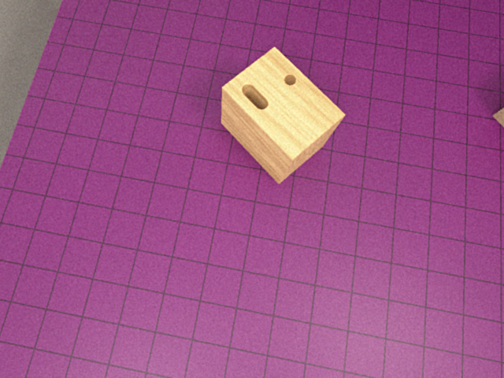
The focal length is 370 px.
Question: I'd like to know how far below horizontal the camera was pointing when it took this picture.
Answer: ~74 degrees

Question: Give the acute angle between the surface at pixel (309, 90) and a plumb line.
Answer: ~90 degrees

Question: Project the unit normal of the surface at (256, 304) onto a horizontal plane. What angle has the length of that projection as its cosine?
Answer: ~90 degrees

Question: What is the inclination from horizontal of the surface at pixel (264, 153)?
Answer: ~90 degrees

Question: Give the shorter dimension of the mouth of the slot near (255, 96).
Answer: ~8 mm

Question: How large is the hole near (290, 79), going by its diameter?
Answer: ~7 mm

